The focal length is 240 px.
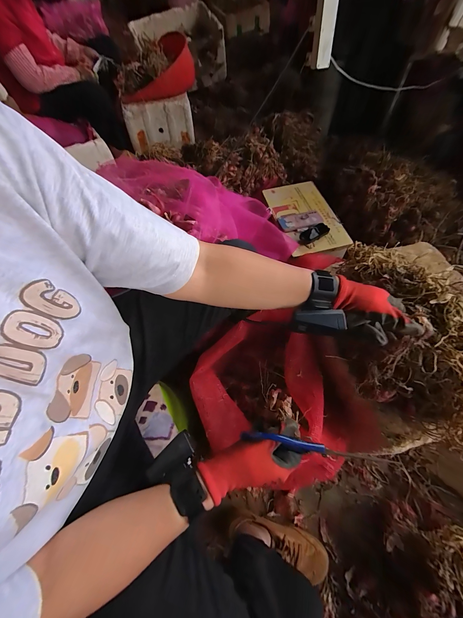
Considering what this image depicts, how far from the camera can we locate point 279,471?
327 mm

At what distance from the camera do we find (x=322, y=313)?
33.4cm

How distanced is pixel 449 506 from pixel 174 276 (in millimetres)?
948

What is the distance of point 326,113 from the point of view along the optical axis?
1.229 metres

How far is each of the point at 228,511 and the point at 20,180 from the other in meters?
0.816

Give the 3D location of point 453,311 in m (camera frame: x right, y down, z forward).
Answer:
(0.389, 0.005, 0.418)

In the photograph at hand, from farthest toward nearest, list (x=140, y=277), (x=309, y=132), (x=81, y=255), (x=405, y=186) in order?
1. (x=309, y=132)
2. (x=405, y=186)
3. (x=140, y=277)
4. (x=81, y=255)

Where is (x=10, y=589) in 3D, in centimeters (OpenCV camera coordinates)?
(-18.9, 24.0, 20.5)

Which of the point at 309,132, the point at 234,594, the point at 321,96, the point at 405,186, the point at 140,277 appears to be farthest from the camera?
the point at 309,132

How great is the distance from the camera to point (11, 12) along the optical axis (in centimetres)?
102.8

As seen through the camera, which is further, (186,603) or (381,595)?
(381,595)

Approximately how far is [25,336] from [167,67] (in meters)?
1.723

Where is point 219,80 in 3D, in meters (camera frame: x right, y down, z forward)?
(-0.095, -1.802, 1.883)

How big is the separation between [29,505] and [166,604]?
0.207m

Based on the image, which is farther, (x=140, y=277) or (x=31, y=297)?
(x=140, y=277)

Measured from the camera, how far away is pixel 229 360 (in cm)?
72.5

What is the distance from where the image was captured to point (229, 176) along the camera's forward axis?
110.0 cm

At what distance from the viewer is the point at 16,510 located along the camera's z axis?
18.1 centimetres

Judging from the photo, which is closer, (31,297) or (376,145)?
(31,297)

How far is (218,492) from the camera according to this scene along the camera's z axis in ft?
1.013

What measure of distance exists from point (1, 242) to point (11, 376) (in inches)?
4.06

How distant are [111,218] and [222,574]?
1.469ft

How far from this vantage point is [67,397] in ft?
0.793
